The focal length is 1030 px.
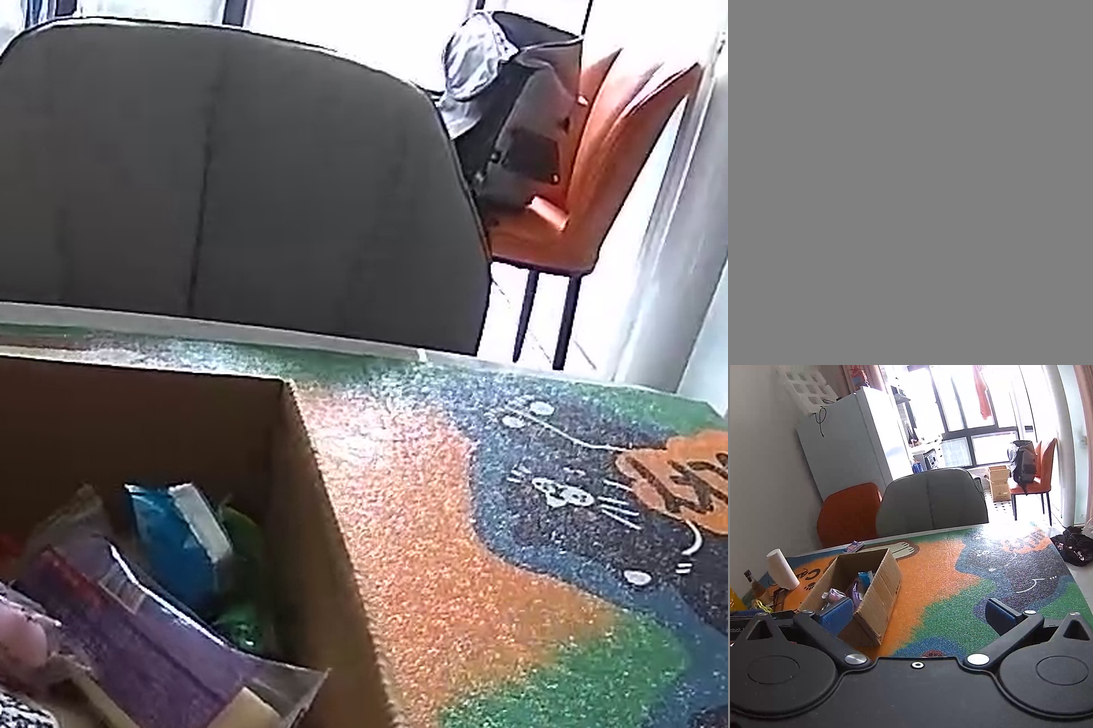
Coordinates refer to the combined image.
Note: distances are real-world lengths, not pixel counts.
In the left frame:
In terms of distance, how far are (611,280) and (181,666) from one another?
217.9 cm

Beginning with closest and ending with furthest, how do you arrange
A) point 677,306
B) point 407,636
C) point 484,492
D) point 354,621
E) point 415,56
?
point 354,621
point 407,636
point 484,492
point 677,306
point 415,56

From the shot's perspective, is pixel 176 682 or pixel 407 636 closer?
pixel 176 682

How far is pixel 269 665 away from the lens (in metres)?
0.308

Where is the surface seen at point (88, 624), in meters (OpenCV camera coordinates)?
(-0.092, 0.087, 0.327)

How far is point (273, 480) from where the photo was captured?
417mm

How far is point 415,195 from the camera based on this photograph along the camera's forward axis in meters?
0.850

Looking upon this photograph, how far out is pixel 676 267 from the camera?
6.894ft

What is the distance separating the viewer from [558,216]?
7.041 feet

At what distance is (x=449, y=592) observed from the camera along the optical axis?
1.605ft

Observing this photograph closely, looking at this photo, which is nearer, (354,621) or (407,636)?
(354,621)

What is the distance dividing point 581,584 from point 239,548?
212mm

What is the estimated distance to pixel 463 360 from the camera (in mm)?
730

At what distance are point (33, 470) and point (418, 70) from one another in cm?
314.9

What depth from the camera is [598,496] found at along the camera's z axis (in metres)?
0.606

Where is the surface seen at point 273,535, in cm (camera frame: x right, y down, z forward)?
(-3.6, 6.9, 40.6)

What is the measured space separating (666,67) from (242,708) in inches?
78.18

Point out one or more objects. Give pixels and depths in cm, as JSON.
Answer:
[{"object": "grey chair", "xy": [203, 184], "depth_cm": 85.5}, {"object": "colourful cat-print table mat", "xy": [504, 581], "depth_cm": 50.7}]
